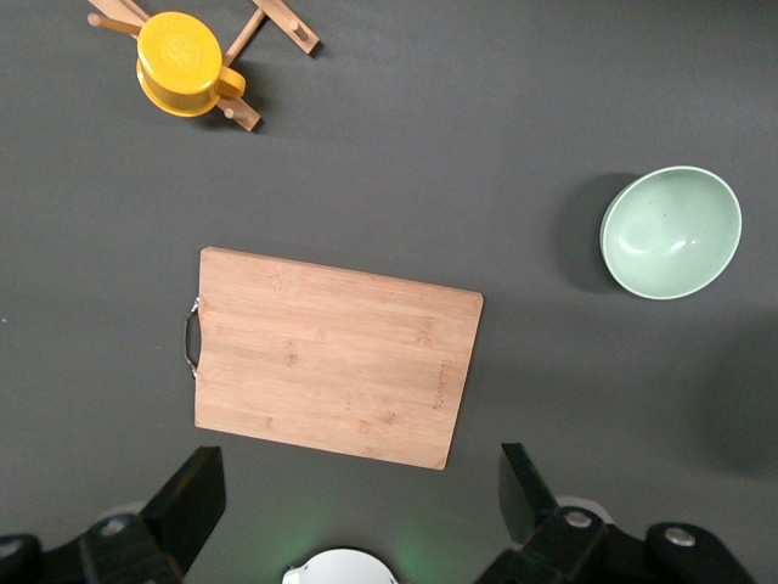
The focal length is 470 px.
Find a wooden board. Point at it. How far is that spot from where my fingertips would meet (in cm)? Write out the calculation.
Where the fingertips would meet: at (362, 475), depth ≈ 16.4 cm
Wooden board: at (333, 359), depth ≈ 57.3 cm
Forward = object depth - fingertip depth = 57.3 - 16.4 = 40.9 cm
Right of the fingertips ≈ -6.1 cm
Down from the fingertips ≈ 1.3 cm
Straight-line distance = √(forward² + right² + down²) = √(40.9² + (-6.1)² + 1.3²) = 41.4 cm
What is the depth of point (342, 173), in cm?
52.2
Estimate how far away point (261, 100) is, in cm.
50.5
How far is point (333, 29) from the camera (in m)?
0.482
